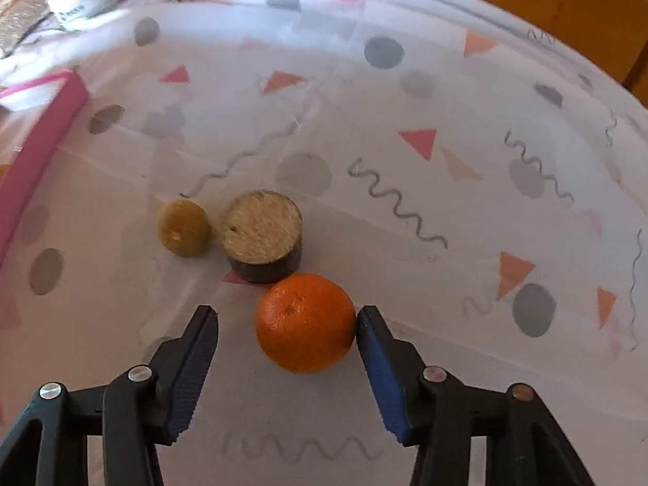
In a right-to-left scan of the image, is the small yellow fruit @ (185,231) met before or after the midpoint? After.
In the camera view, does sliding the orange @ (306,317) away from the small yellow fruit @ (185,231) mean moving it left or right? Right.
